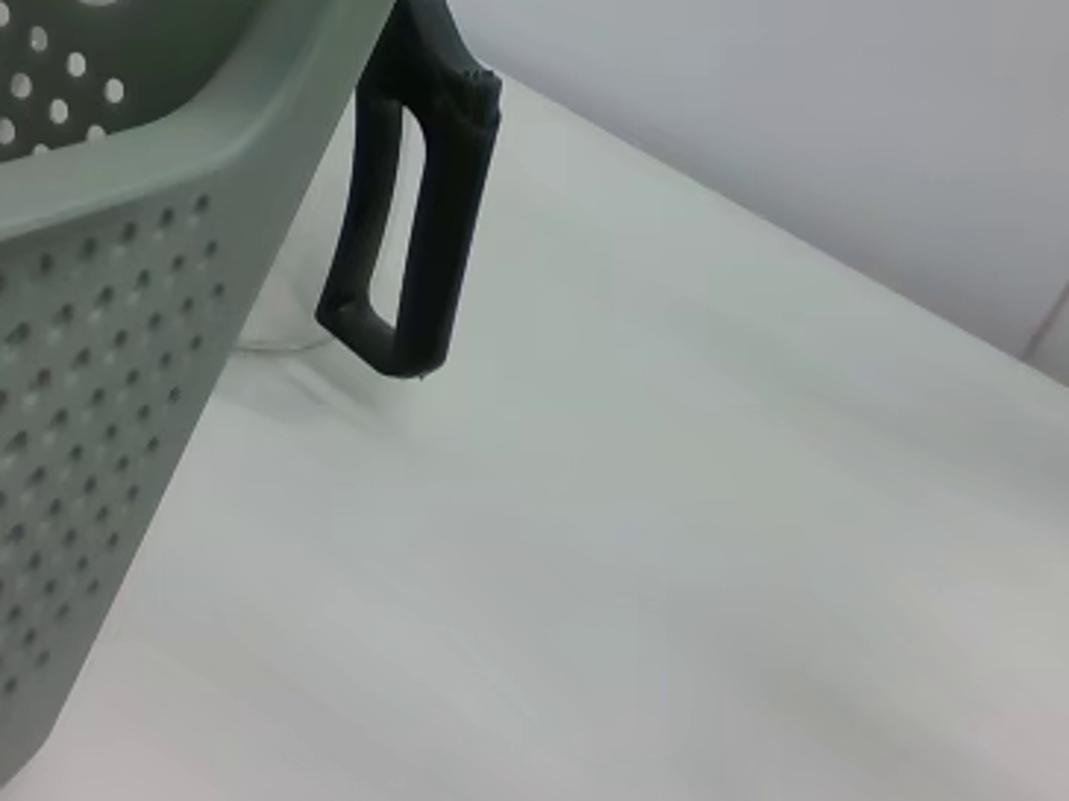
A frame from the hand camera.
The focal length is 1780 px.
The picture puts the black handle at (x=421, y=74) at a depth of 48.3 cm.
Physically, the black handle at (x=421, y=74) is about 10.2 cm in length.
